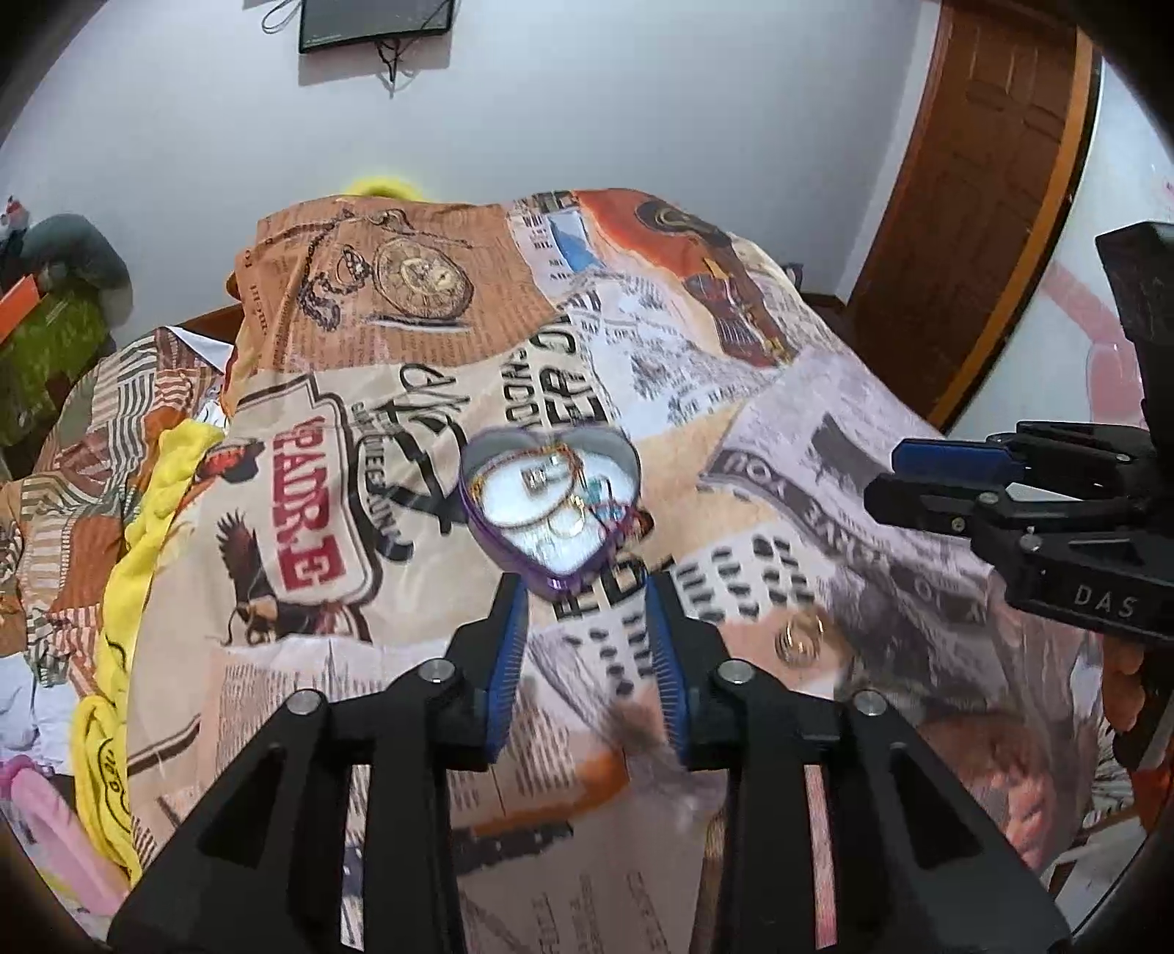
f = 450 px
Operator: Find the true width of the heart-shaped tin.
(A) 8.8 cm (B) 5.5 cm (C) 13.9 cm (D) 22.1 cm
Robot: A
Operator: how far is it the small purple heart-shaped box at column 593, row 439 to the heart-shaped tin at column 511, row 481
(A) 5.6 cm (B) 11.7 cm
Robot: A
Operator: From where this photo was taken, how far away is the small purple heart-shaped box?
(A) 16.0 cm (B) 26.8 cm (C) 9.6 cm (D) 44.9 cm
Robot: B
